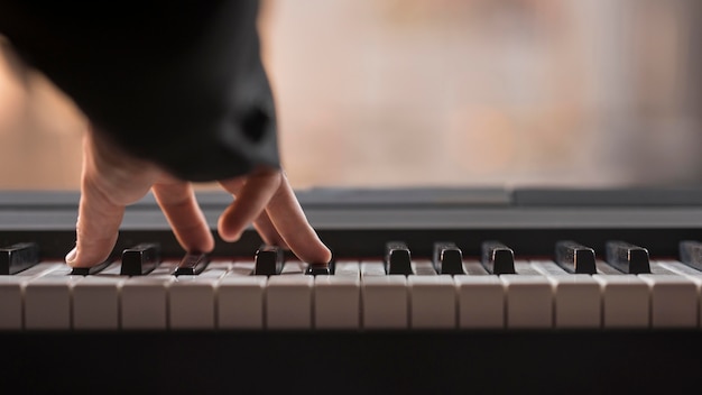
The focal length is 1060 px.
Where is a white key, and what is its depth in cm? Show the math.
Pixel: (573, 296)
Edge pixels: (546, 262), (596, 327)
Size in pixels = sqrt((596 - 546)^2 + (327 - 262)^2) = 82 px
Physical size: about 3.9 cm
Depth = focal length * physical size / size in pixels = 1060 * 3.9 / 82 = 50.4 cm
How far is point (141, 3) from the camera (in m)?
0.385
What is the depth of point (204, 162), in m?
0.419
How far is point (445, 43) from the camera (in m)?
0.668
